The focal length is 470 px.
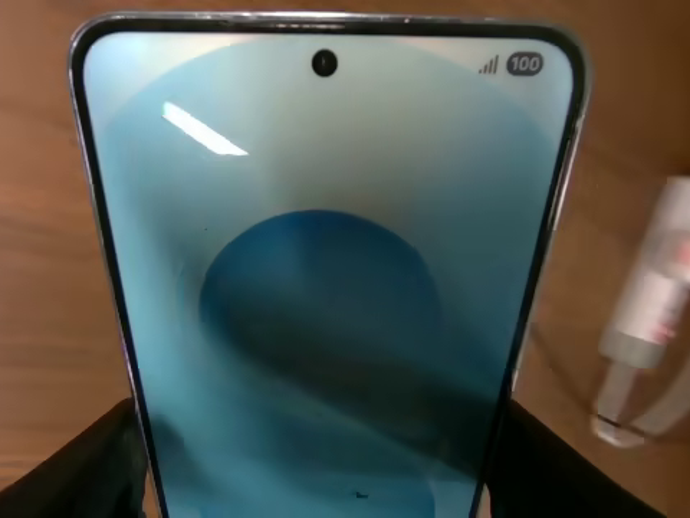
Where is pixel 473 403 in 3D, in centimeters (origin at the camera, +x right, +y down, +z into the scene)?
(2.4, 2.7, 8.9)

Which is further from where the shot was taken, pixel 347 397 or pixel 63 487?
pixel 347 397

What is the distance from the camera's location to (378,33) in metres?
0.064

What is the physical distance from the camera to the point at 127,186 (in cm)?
7.2

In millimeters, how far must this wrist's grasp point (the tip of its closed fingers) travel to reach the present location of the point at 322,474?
10

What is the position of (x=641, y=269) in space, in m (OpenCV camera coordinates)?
(0.311, 0.012, 0.500)

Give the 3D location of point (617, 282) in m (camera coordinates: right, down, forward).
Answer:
(0.277, 0.024, 0.485)

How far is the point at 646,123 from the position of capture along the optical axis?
44.1cm

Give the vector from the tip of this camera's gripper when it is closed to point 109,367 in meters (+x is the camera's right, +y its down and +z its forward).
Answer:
(-0.132, 0.030, 0.170)

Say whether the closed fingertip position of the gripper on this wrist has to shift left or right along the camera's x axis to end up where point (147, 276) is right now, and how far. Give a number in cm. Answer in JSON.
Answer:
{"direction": "left", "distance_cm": 2.8}

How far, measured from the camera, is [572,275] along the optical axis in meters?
0.447

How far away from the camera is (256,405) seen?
0.290 ft

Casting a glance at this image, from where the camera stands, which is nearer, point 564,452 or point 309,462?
point 564,452

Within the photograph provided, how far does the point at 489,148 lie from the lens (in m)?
0.070

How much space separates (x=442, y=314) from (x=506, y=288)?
0.012m

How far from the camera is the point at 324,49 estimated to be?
6.5 cm

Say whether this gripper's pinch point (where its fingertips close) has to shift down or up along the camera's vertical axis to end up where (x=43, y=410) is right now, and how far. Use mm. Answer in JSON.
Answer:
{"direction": "down", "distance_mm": 52}

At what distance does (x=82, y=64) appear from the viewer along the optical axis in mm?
64

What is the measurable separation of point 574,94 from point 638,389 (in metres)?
0.614

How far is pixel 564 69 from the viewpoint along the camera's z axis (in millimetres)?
67

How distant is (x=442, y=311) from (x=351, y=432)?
0.101ft

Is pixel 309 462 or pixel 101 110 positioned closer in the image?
pixel 101 110

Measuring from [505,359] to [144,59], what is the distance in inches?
3.02
